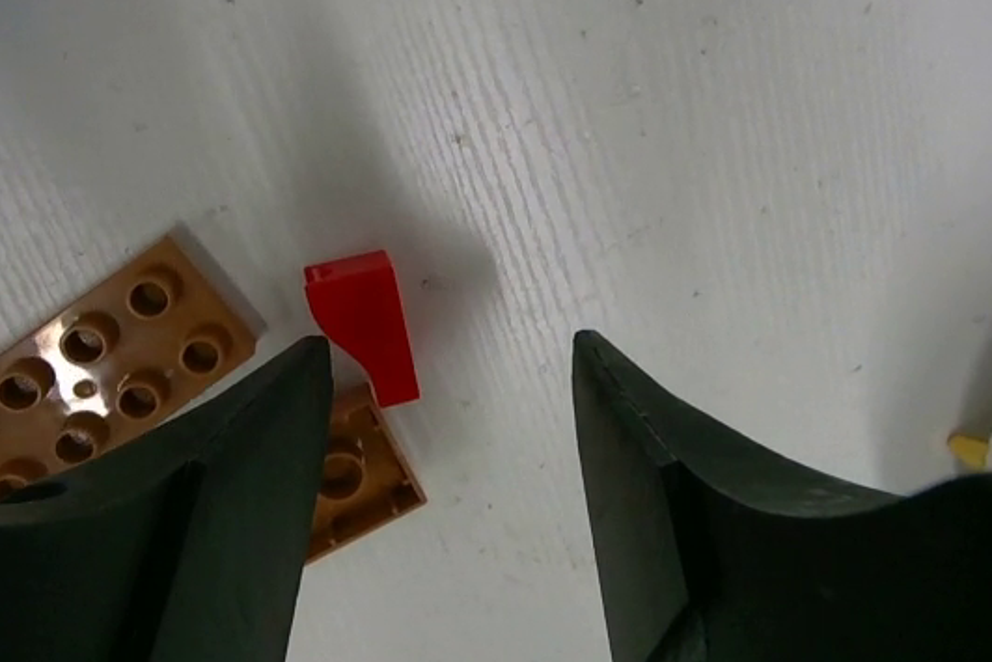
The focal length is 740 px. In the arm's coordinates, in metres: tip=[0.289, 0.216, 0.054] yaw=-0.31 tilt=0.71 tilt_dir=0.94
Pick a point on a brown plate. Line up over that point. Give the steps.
Brown plate: pixel (82, 362)
Going straight down, the gripper lands at: (424, 312)
Offset right in the image ≈ -0.072 m
Offset up in the image ≈ -0.001 m
Image right, in the arm's axes = (cos(yaw), sin(yaw)) = (cos(-0.31), sin(-0.31)) = (0.952, -0.305)
Image up, in the arm's axes = (-sin(yaw), cos(yaw)) = (0.305, 0.952)
Move = offset right × image right + offset up × image up = -0.072 × (0.952, -0.305) + (-0.001) × (0.305, 0.952) = (-0.069, 0.021) m
Target = tip + move = (0.289, 0.216) + (-0.069, 0.021) = (0.220, 0.237) m
Distance to move = √((-0.069)² + 0.021²) = 0.072 m
Lined up before moving (within 0.02 m)? 0.072 ≥ 0.02, so no
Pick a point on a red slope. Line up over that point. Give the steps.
Red slope: pixel (366, 329)
Going straight down, the gripper lands at: (424, 312)
Offset right in the image ≈ -0.015 m
Offset up in the image ≈ 0.002 m
Image right, in the arm's axes = (cos(yaw), sin(yaw)) = (cos(-0.31), sin(-0.31)) = (0.952, -0.305)
Image up, in the arm's axes = (-sin(yaw), cos(yaw)) = (0.305, 0.952)
Move = offset right × image right + offset up × image up = -0.015 × (0.952, -0.305) + 0.002 × (0.305, 0.952) = (-0.014, 0.006) m
Target = tip + move = (0.289, 0.216) + (-0.014, 0.006) = (0.275, 0.222) m
Distance to move = √((-0.014)² + 0.006²) = 0.015 m
Lined up before moving (within 0.02 m)? 0.015 < 0.02, so yes
